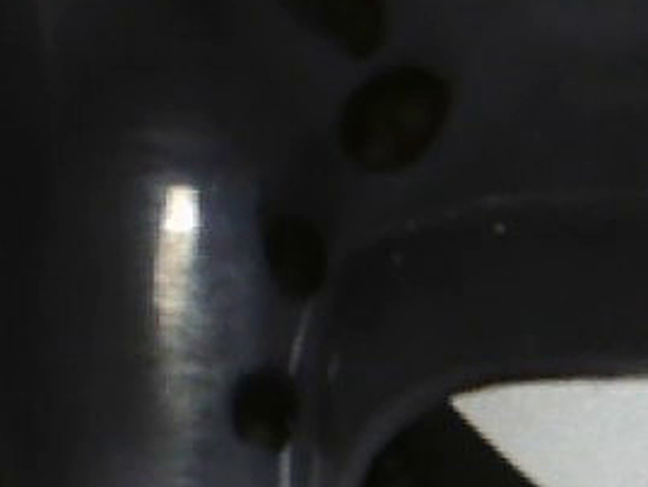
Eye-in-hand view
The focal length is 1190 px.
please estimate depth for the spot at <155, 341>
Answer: Close to 0.124 m.
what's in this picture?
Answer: it's a dim, blurry close-up of a dark, shiny surface with several dark oval spots, a bright vertical highlight on the left and a pale patch in the bottom right corner.
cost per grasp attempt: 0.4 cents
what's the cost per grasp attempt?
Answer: each grasp attempt costs 0.4 cents.
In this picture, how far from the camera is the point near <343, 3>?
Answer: I'd say 0.112 m.
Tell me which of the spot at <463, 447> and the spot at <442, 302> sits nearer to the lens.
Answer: Closer: the spot at <463, 447>
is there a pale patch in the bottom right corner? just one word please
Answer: yes
